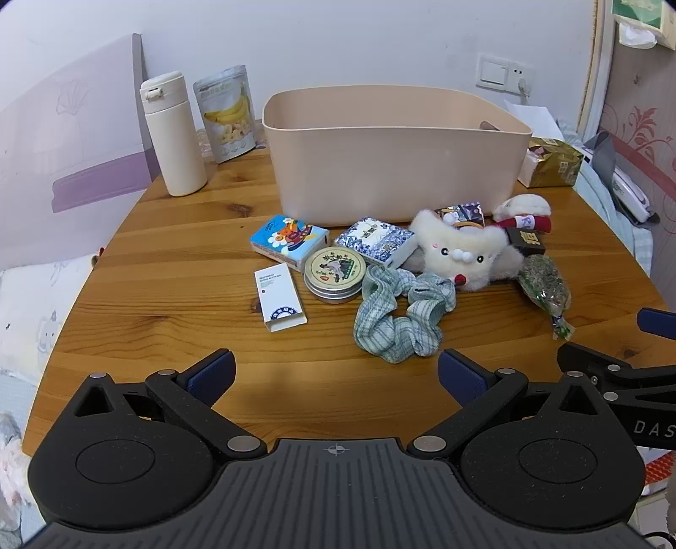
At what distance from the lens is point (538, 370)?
0.665 ft

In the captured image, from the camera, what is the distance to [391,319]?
0.216 metres

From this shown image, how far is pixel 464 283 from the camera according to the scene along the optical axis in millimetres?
244

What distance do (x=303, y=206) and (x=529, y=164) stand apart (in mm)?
343

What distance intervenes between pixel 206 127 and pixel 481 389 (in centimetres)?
49.6

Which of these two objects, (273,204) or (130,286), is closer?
(130,286)

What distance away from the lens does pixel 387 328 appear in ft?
0.701

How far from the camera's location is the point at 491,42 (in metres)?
0.518

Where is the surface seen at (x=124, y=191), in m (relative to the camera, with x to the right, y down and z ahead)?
(-0.498, -0.200, 0.598)

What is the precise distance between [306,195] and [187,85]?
53.8 cm

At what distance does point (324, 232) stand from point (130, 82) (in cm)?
58.9

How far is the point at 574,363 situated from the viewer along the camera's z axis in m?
0.134

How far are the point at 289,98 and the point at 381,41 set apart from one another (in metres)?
0.347

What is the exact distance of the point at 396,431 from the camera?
0.183 metres

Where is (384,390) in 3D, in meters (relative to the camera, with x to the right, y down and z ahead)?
(0.033, 0.077, 0.204)

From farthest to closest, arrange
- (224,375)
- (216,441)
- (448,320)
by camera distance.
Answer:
(448,320) → (224,375) → (216,441)

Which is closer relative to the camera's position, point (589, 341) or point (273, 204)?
point (589, 341)

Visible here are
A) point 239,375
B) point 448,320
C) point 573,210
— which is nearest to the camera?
point 239,375

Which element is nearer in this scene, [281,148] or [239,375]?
[239,375]

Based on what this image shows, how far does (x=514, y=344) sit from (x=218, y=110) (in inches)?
19.73

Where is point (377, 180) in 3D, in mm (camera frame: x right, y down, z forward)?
(37, -88, 278)

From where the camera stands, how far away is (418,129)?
0.784 feet

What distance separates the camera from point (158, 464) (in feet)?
0.158
